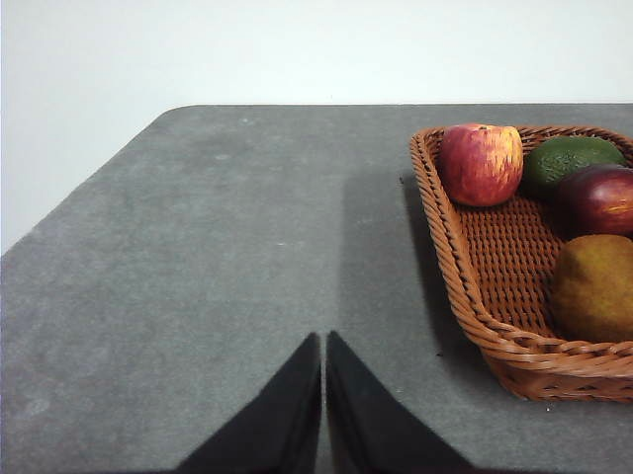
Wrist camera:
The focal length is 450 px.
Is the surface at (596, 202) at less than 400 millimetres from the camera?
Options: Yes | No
Yes

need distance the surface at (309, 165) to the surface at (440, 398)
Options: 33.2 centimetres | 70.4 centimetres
33.2 centimetres

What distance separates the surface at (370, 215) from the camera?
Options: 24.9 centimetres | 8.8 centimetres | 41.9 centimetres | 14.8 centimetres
41.9 centimetres

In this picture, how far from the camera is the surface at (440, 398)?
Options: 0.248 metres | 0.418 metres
0.248 metres

